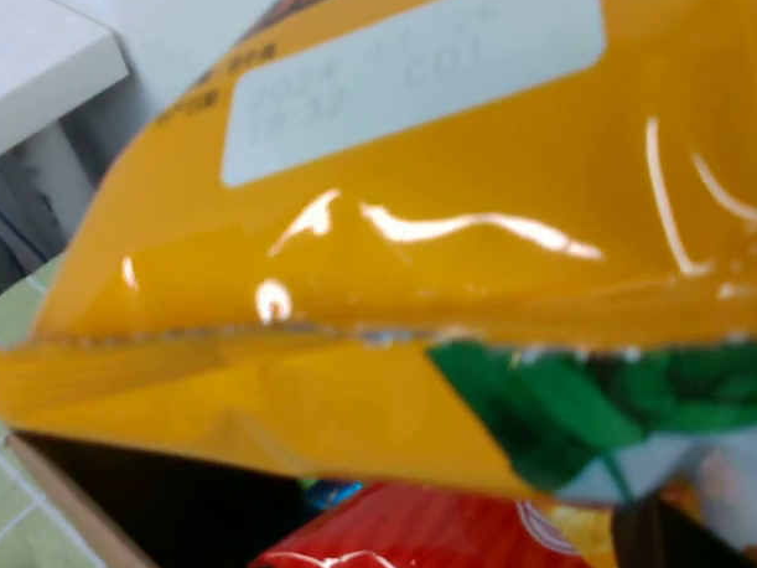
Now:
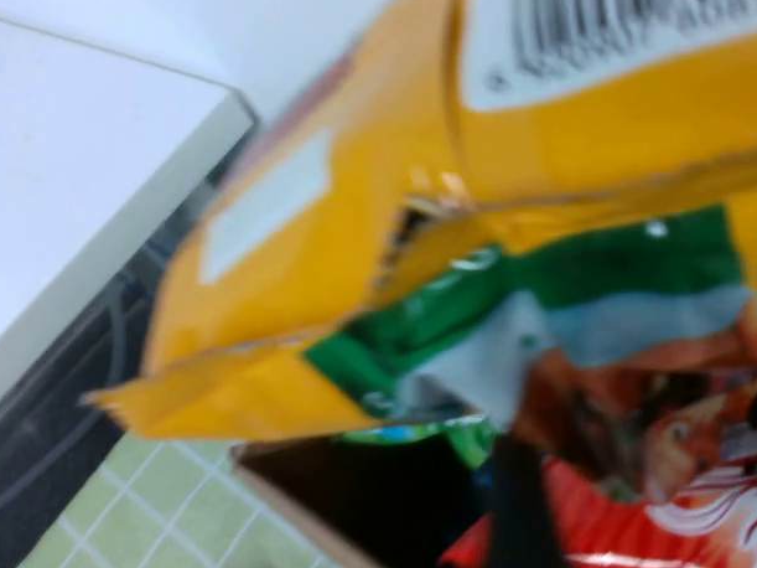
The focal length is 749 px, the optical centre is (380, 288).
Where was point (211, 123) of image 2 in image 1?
[79, 62]
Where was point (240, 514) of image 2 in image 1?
[14, 503]
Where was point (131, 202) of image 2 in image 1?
out of view
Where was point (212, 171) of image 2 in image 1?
[67, 117]
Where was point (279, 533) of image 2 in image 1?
[56, 532]
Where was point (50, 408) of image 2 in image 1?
out of view
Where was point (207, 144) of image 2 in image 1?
[70, 84]
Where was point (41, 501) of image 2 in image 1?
out of view
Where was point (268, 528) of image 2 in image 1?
[44, 525]
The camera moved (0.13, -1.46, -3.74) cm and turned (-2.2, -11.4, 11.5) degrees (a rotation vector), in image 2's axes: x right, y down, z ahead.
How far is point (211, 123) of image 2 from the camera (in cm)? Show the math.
Same point in image 1: (79, 62)
Lens distortion: small
With the camera's turn undone = (79, 62) rotated by (2.2, 11.4, -11.5) degrees = (199, 93)
Parallax in y = 93 - 123 = -30 px
Pixels from centre = 93 - 288 = -195 px
Depth = (focal length * move down - pixels from centre * move ahead) / parallax = (749 * (-1.46) - (-195) * (-3.74)) / (-30) = (-1093.54 - 729.3) / (-30) = -1822.84 / (-30) = 60.8 cm
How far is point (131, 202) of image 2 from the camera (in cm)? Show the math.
Same point in image 1: out of view, so can't triangulate
Depth: about 57.5 cm
